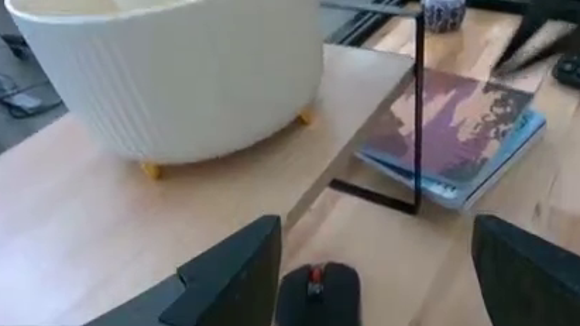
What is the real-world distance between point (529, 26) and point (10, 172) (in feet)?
1.057

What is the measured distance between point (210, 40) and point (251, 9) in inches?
0.87

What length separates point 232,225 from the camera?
221 millimetres

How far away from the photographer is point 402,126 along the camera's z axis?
1.419 feet

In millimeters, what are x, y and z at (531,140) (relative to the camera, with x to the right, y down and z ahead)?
(230, -21, 413)

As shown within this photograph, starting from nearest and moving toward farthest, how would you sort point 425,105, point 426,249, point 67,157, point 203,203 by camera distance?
point 203,203
point 67,157
point 426,249
point 425,105

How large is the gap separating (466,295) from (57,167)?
285mm

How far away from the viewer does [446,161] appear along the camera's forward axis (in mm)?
385

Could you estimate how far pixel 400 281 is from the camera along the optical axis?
344 millimetres

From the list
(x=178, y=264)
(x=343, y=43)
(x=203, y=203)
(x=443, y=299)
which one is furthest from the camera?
(x=343, y=43)

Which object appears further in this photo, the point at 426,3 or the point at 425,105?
the point at 426,3

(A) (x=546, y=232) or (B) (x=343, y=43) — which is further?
(B) (x=343, y=43)

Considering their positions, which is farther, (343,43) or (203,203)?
(343,43)

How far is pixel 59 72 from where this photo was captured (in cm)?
20.2

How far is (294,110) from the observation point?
24.2 cm

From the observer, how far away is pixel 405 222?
38.6 centimetres

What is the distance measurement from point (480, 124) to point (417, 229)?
0.121 m

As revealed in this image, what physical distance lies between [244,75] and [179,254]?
0.282 ft

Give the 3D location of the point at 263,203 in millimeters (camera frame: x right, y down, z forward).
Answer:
(-12, 20, 227)

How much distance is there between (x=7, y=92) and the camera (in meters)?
2.438

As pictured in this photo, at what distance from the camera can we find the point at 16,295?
0.703ft

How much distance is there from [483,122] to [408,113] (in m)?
0.072

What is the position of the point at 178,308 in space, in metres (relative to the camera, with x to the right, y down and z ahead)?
(-0.015, 0.020, 0.065)
